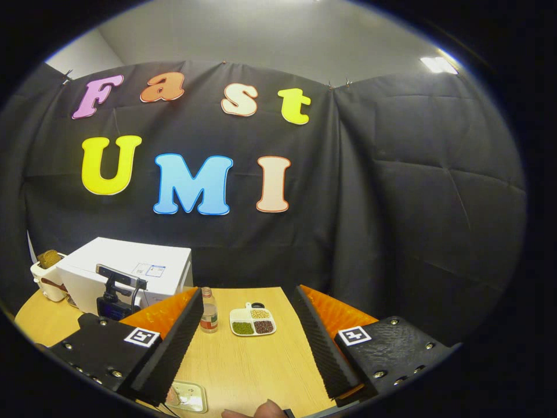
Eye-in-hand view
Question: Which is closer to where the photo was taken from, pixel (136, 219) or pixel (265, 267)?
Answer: That's pixel (136, 219).

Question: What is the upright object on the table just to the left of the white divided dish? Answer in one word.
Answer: Bottle

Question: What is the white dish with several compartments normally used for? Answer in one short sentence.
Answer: It is used to hold small portions of different foods separately.

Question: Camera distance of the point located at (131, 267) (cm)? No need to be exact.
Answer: It's about 36 centimetres away.

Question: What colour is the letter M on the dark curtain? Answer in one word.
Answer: Blue

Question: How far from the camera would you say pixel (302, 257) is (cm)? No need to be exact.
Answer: I'd say 93 centimetres.

